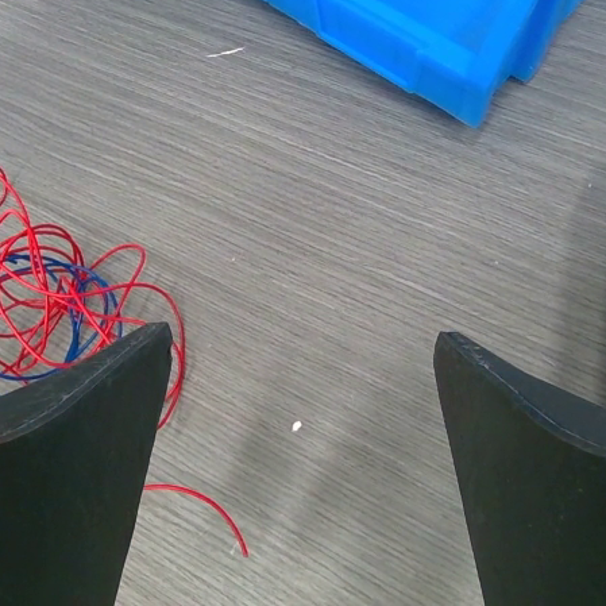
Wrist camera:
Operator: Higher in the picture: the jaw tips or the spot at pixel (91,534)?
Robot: the jaw tips
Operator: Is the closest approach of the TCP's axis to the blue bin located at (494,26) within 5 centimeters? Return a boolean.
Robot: false
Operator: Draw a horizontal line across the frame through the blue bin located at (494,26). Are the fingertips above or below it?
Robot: below
